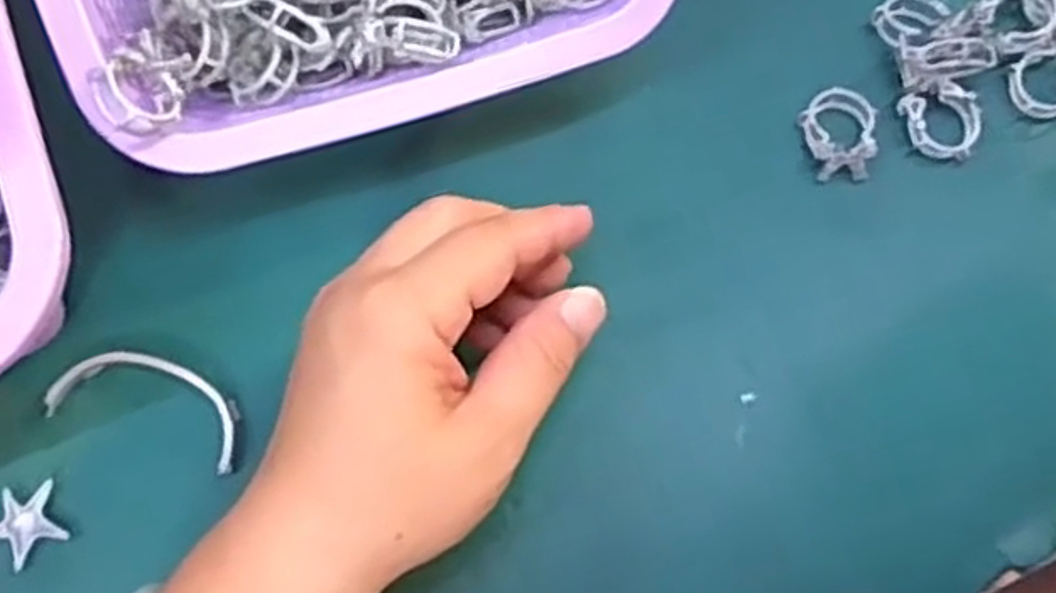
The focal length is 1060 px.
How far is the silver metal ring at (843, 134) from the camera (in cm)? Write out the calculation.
Edges: (836, 86), (836, 179)
Physical span ≈ 3.3 cm
Span in the image = 179 - 86 = 93 px
Depth = focal length * physical span / span in the image = 1060 * 3.3 / 93 = 37.6 cm
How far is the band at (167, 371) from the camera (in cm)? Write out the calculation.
Edges: (45, 390), (239, 458)
Physical span ≈ 6.6 cm
Span in the image = sqrt((239 - 45)^2 + (458 - 390)^2) = 206 px
Depth = focal length * physical span / span in the image = 1060 * 6.6 / 206 = 34.0 cm
